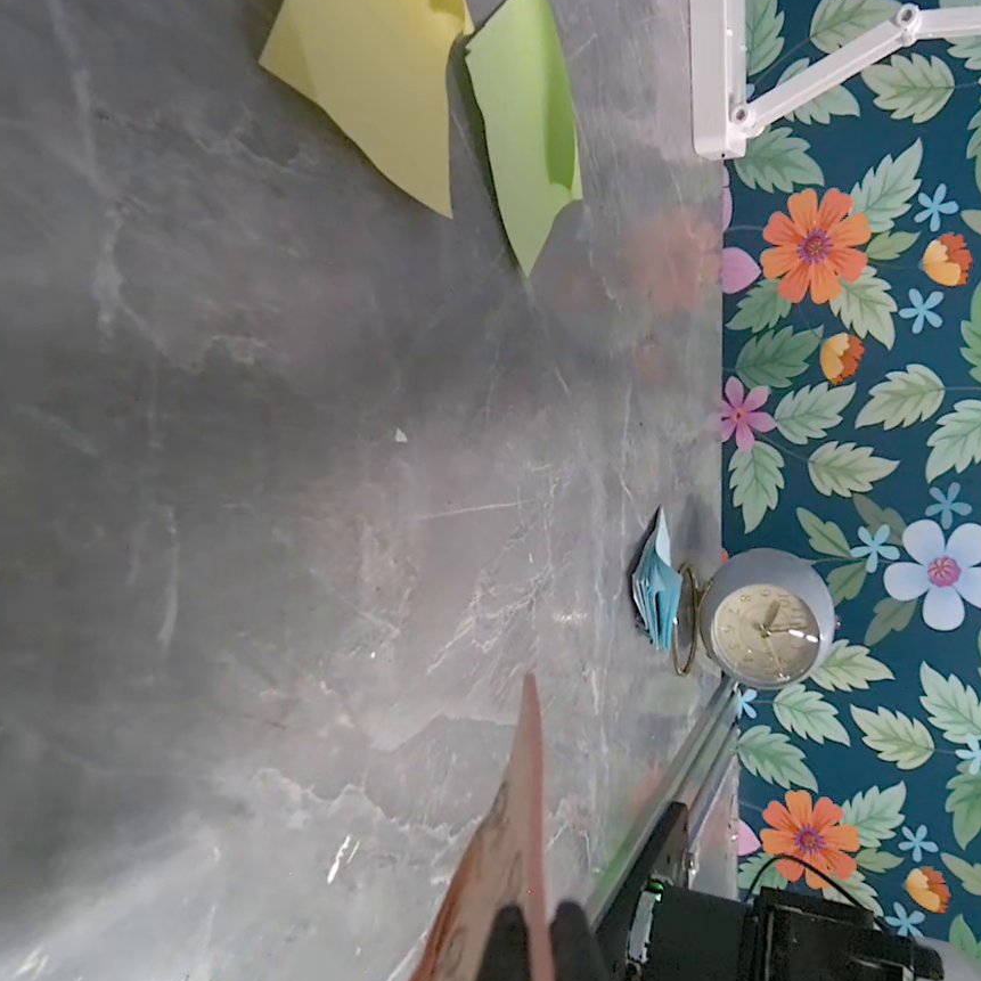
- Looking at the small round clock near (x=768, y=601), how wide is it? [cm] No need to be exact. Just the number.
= 9
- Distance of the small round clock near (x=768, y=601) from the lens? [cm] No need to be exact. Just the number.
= 50
